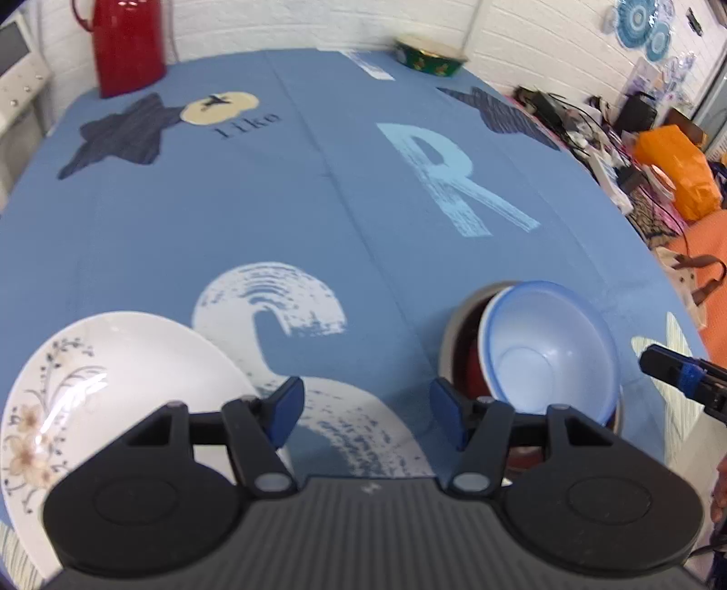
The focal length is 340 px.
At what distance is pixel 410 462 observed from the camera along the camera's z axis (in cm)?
18.3

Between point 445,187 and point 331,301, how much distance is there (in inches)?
7.33

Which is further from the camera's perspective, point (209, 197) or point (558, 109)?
point (558, 109)

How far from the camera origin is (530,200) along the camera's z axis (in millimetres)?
361

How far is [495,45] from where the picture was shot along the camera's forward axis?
2.155 feet

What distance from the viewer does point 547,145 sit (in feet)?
1.573

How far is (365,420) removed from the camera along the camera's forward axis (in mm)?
193

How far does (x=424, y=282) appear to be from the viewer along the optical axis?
0.258 metres

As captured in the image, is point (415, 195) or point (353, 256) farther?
point (415, 195)

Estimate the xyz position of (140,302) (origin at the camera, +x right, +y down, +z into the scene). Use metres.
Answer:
(-0.167, 0.001, 0.198)

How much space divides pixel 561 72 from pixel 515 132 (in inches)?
25.87

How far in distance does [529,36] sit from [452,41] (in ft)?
0.835

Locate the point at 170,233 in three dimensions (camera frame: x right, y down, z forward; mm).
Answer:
(-167, -55, 235)

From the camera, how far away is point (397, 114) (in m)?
0.411

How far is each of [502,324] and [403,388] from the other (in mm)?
74

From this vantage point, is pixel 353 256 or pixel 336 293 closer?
pixel 336 293

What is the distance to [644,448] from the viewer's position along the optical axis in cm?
21.2

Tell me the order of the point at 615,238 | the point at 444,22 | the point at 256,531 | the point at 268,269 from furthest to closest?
the point at 444,22 > the point at 615,238 > the point at 268,269 > the point at 256,531

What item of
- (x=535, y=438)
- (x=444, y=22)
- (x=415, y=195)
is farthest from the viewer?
(x=444, y=22)

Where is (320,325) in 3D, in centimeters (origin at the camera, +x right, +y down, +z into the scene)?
(-3.6, 1.6, 22.1)

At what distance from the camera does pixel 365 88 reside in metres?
0.449

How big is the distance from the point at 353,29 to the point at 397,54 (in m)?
0.113

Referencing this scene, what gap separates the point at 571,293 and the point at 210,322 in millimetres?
244
